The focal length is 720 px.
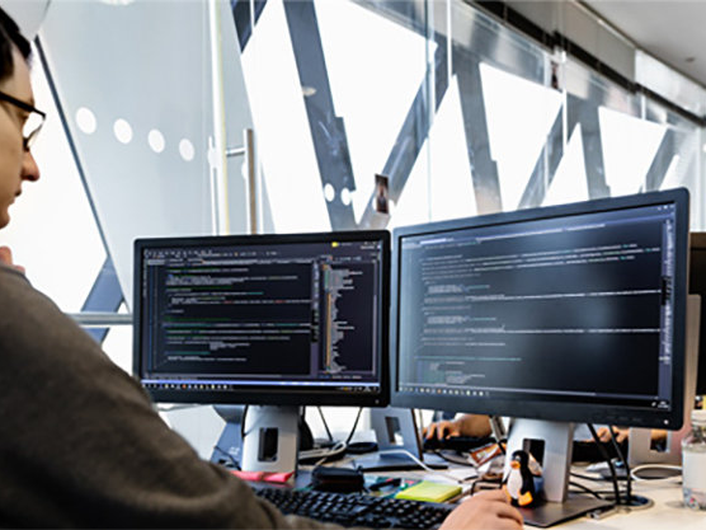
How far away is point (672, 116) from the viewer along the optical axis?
6.85 metres

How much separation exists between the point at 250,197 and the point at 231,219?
246 mm

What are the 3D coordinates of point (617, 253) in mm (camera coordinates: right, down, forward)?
(431, -19, 1176)

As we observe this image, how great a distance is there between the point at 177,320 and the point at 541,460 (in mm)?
793

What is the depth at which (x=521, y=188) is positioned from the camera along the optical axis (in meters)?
4.88

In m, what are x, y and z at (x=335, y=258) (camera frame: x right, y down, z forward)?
(-0.03, -0.01, 1.48)

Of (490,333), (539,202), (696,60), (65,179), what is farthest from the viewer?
(696,60)

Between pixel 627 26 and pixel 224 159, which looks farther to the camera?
pixel 627 26

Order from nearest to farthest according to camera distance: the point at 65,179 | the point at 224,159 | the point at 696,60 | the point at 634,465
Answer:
the point at 634,465, the point at 65,179, the point at 224,159, the point at 696,60

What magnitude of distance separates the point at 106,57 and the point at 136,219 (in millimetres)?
545

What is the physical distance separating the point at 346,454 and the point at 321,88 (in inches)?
82.4

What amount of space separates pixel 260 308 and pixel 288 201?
5.79ft

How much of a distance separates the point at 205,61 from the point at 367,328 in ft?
5.64

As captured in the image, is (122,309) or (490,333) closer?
(490,333)

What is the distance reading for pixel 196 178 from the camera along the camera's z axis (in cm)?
273

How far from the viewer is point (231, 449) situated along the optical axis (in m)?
1.67

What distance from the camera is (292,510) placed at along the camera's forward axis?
1.16 m

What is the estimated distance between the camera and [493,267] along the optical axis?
1.33m

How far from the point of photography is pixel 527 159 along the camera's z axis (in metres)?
4.91

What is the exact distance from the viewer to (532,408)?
125 cm

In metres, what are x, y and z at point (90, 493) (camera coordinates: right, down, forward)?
(-0.21, 0.18, 0.57)

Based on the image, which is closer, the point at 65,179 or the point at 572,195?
the point at 65,179

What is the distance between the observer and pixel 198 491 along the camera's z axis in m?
0.62
